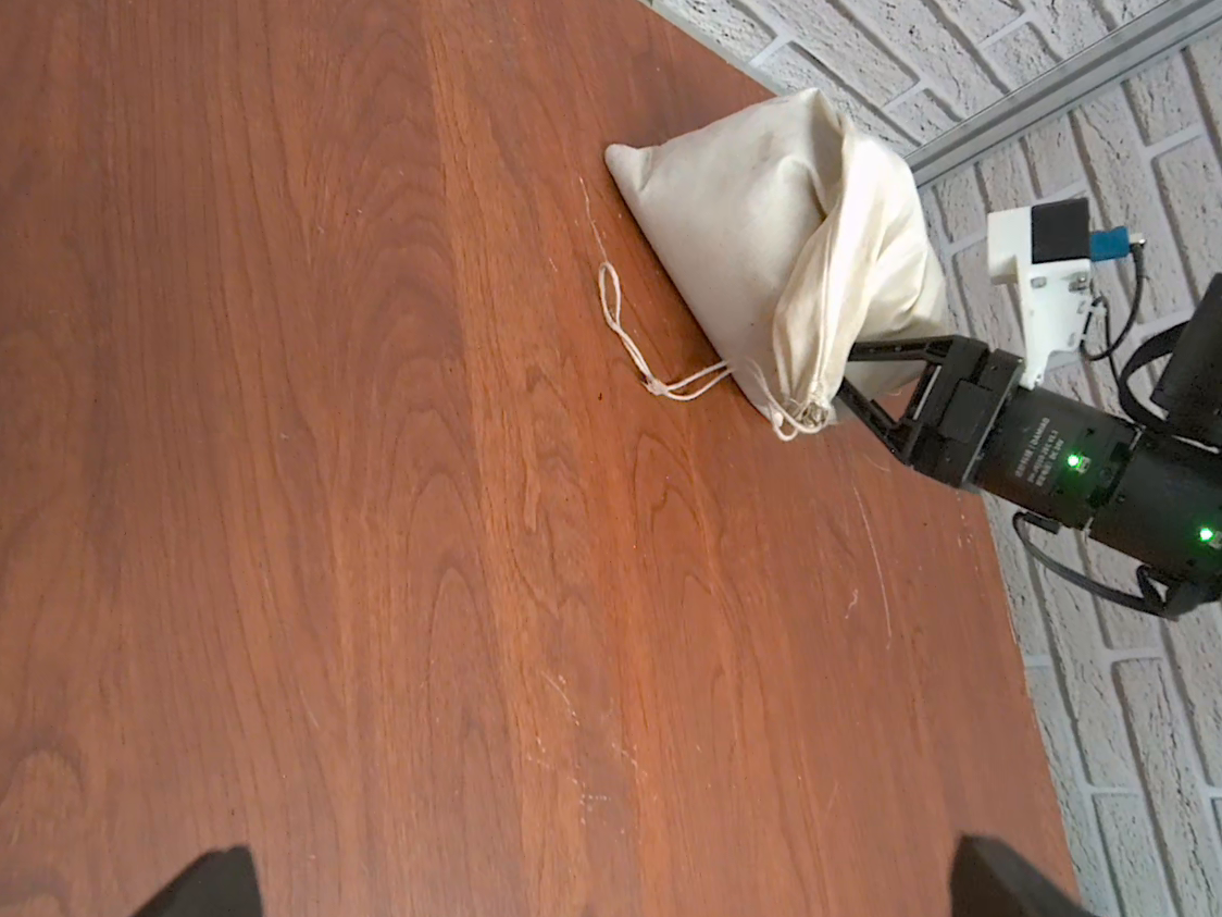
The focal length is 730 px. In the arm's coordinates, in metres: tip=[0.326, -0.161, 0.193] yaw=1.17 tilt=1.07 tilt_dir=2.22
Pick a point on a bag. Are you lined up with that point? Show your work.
Bag: at (772, 201)
Where the gripper would land if it went straight down: (208, 826)
Gap right in the image ≈ 0.201 m
Gap up in the image ≈ 0.277 m
Image right, in the arm's axes = (cos(yaw), sin(yaw)) = (cos(1.17), sin(1.17)) = (0.390, 0.921)
Image up, in the arm's axes = (-sin(yaw), cos(yaw)) = (-0.921, 0.390)
Move = gap right × image right + gap up × image up = 0.201 × (0.390, 0.921) + 0.277 × (-0.921, 0.390) = (-0.177, 0.293) m
Goal = tip + move = (0.326, -0.161) + (-0.177, 0.293) = (0.149, 0.132) m
Distance to move = √((-0.177)² + 0.293²) = 0.342 m
Lined up (within 0.02 m)? 0.342 ≥ 0.02, so no
